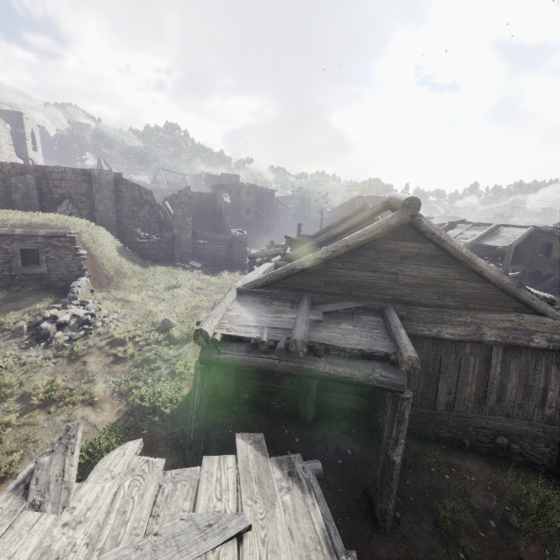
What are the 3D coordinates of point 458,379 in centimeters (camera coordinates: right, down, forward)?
(486, 270, 760)

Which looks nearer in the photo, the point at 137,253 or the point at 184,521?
the point at 184,521

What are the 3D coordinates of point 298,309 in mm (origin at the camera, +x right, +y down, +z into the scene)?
(491, 766, 7312)

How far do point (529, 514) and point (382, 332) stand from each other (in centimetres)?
525

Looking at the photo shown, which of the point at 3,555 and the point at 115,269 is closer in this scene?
the point at 3,555

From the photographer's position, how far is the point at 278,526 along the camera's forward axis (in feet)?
10.3

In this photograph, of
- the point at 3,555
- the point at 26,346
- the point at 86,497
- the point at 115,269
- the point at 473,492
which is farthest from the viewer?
the point at 115,269

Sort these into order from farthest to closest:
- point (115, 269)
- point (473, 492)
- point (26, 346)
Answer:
point (115, 269) → point (26, 346) → point (473, 492)

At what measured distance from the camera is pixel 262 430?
8172mm

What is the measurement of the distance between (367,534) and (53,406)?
8.92 m

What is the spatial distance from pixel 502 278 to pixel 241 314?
260 inches

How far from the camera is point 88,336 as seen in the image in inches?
424

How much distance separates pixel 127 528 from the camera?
3096mm

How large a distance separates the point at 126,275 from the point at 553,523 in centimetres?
1920

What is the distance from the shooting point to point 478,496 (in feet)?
22.4

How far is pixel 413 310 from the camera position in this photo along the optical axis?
7.64 metres

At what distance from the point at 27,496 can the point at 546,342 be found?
34.5 ft

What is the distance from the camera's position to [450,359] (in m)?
7.58

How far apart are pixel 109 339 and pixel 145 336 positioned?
4.14ft

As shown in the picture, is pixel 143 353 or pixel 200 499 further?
pixel 143 353

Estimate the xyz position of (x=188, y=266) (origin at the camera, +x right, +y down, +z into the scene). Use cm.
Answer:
(-721, -107, 2209)

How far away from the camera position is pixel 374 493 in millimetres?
6840

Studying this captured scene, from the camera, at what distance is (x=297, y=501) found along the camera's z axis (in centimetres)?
348
